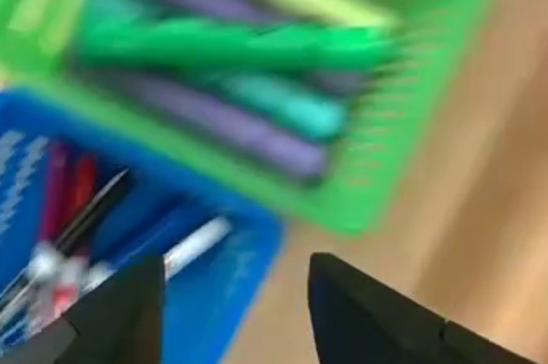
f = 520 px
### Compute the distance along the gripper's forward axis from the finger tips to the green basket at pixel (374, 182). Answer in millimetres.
Looks like 76 millimetres.

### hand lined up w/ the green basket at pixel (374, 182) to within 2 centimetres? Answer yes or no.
no

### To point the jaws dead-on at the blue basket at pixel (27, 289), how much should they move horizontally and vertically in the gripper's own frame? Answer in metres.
Go 0.083 metres left and 0.060 metres down.

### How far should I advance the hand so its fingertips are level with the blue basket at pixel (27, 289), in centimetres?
9.6 centimetres ahead.

